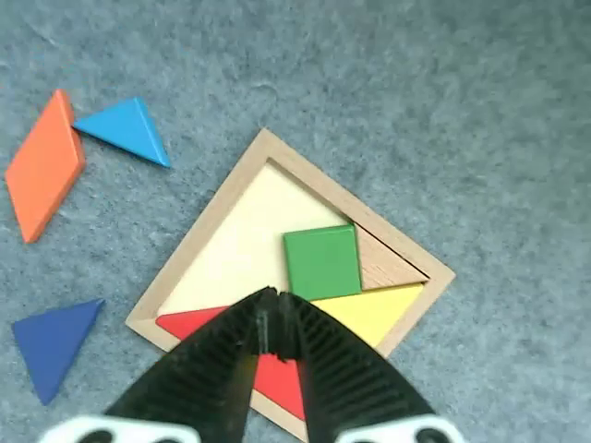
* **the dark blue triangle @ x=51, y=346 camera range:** 213 millimeters
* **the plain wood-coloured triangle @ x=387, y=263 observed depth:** 207 millimeters
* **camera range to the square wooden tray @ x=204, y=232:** 204 millimeters
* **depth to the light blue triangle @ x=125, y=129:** 193 millimeters
